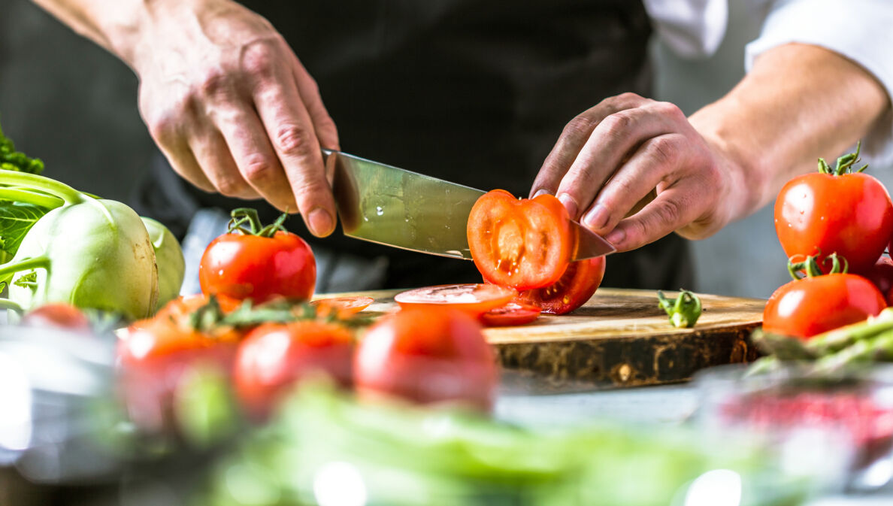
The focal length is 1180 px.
The tomato slice at (457, 297) — depth in meters? 0.742 m or so.
Is point (380, 25) further away from the camera than point (674, 195)? yes
What's the depth to the chef's knife in meters? I'd estimate 0.829 m.
